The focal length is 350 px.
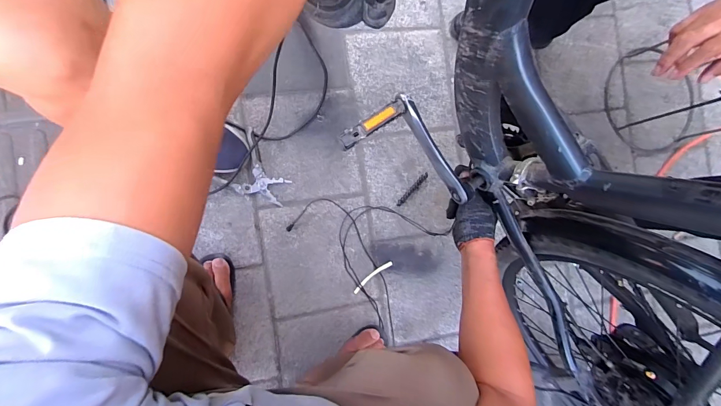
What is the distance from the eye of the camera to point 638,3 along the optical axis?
3.120ft

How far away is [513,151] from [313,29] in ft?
1.735

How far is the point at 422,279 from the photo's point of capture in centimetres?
84.3

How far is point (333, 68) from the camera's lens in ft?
2.682

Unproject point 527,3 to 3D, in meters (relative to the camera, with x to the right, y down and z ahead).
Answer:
(0.176, -0.211, 0.374)

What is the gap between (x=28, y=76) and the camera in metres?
0.298

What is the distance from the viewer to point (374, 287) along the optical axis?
32.63 inches

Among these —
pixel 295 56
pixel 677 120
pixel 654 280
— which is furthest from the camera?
pixel 677 120

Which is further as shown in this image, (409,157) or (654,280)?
(409,157)

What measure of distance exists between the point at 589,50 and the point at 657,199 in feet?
2.449

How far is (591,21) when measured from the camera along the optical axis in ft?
3.083

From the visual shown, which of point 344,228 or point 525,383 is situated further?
point 344,228

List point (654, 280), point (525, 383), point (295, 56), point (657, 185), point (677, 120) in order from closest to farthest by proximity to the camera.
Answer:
point (657, 185) → point (654, 280) → point (525, 383) → point (295, 56) → point (677, 120)

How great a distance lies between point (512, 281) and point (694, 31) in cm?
49.2

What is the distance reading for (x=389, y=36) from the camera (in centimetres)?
85.0

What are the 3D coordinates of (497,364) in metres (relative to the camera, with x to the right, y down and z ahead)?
(0.182, 0.215, 0.471)

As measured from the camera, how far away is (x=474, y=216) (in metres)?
0.583

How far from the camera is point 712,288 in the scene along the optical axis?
0.358 m

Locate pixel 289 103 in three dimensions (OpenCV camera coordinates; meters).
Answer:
(-0.161, -0.225, 0.801)

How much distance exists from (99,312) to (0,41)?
11.02 inches

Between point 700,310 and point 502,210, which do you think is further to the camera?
point 502,210

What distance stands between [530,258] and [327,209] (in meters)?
0.433

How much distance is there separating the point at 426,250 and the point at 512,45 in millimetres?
533
